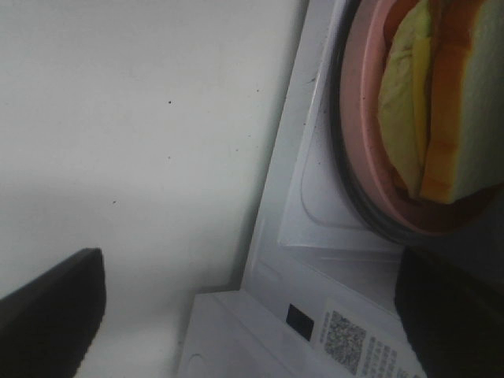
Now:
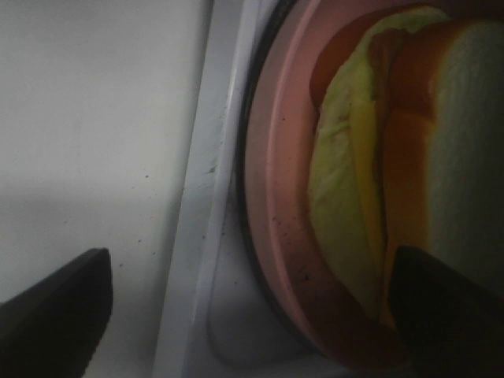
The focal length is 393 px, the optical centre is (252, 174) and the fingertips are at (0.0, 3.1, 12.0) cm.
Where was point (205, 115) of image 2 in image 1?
[308, 43]
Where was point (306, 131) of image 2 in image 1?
[379, 57]
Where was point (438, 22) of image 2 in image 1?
out of view
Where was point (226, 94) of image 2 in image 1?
[327, 28]
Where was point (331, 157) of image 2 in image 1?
[397, 75]
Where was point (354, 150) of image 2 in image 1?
[413, 71]
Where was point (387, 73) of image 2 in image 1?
[440, 19]
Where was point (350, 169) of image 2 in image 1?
[409, 84]
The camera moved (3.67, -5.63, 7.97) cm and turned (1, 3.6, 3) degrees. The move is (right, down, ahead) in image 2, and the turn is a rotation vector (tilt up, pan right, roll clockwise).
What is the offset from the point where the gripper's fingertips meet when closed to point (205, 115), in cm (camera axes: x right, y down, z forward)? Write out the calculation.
Match in image 1: (308, 43)
Lens distortion: small
With the camera's turn undone = (308, 43) rotated by (-1, -3.6, -3) degrees = (276, 49)
Parallax in x = 276 - 205 = 71 px
Pixels from centre = 276 - 252 = 24 px
Depth = (focal length × move right - pixels from centre × move ahead) / parallax = (393 × 3.67 - 24 × 7.97) / 71 = (1442.31 - 191.28) / 71 = 1251.03 / 71 = 17.6 cm
Right of the camera = (x - centre x) × depth / focal length = (205 - 252) × 17.6 / 393 = -2.1 cm
Down from the camera = (y - centre y) × depth / focal length = (115 - 174) × 17.6 / 393 = -2.6 cm
Offset = (right, down, depth) - fingertips = (-2.1, -2.6, 17.6) - (0.0, 3.1, 12.0) = (-2.1, -5.7, 5.6) cm
Would closing now pinch that exact spot? no
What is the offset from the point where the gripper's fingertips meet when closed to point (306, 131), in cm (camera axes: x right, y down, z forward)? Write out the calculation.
Match in image 1: (379, 57)
Lens distortion: small
With the camera's turn undone = (379, 57) rotated by (-1, -3.6, -3) degrees = (346, 61)
Parallax in y = 61 - 131 = -70 px
Pixels from centre = 61 - 174 = -113 px
Depth = (focal length × move down - pixels from centre × move ahead) / parallax = (393 × (-5.63) - (-113) × 7.97) / (-70) = (-2212.59 - (-900.61)) / (-70) = -1311.98 / (-70) = 18.7 cm
Right of the camera = (x - centre x) × depth / focal length = (306 - 252) × 18.7 / 393 = 2.6 cm
Down from the camera = (y - centre y) × depth / focal length = (131 - 174) × 18.7 / 393 = -2.0 cm
Offset = (right, down, depth) - fingertips = (2.6, -2.0, 18.7) - (0.0, 3.1, 12.0) = (2.6, -5.1, 6.7) cm
Would closing now pinch that exact spot? no
